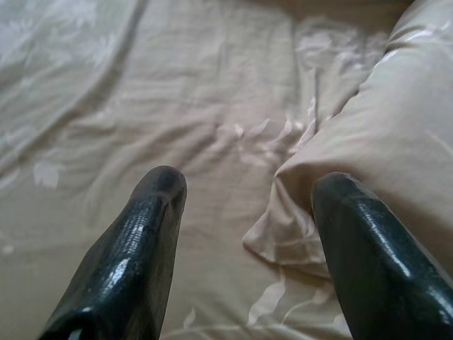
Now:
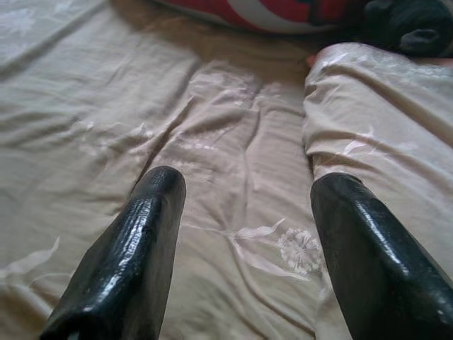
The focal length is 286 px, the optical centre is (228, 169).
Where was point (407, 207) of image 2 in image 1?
out of view
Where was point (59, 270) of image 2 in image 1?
[302, 299]
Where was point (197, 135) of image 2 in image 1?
[340, 115]
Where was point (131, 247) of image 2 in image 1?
on the gripper
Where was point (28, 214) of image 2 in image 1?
[237, 248]
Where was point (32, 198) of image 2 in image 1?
[230, 230]
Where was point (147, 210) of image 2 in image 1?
on the gripper
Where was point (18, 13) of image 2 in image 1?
out of view
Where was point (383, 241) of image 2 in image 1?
on the gripper
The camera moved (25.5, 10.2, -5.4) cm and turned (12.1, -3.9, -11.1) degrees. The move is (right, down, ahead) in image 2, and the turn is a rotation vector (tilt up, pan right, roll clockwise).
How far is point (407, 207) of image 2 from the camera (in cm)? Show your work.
In image 1: out of view, so can't triangulate
Estimated depth ≈ 29.2 cm
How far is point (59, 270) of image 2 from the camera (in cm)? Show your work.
In image 1: (302, 299)
Lens distortion: small
Without the rotation = (302, 299) rotated by (-12.1, 3.9, 11.1) degrees = (298, 401)
Parallax in x = 298 - 59 = 239 px
Pixels from centre = 298 - 228 = 70 px
Depth = (focal length * move right - pixels from centre * move ahead) / parallax = (286 * 25.5 - 70 * (-5.4)) / 239 = (7293 - (-378)) / 239 = 7671 / 239 = 32.1 cm
